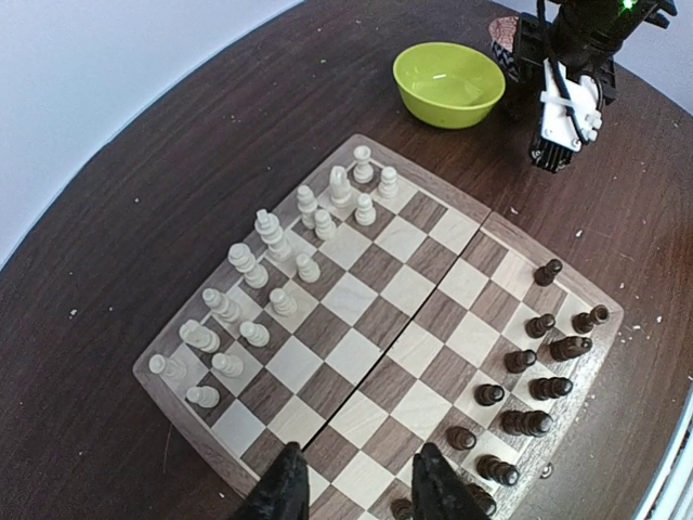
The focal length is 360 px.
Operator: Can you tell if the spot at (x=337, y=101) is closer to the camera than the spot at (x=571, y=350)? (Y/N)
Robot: N.
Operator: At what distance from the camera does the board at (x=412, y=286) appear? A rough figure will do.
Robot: 26 cm.
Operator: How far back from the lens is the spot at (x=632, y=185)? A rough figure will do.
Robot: 32 cm.
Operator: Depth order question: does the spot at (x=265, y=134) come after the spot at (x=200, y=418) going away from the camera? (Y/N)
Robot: Y.
